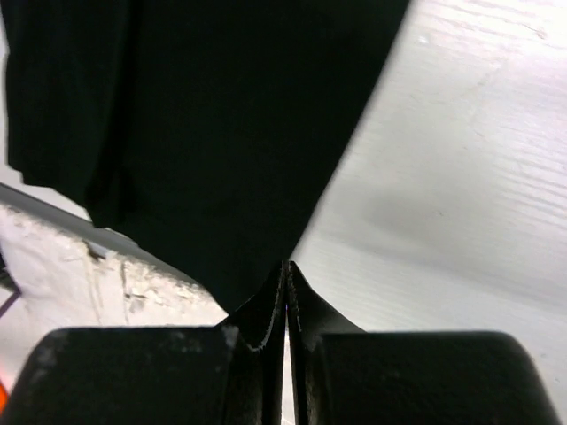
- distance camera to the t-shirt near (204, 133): 0.203m.
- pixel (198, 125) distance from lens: 0.202m.
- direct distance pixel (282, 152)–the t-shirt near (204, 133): 0.050m.
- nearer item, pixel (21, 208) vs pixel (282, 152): Pixel (282, 152).
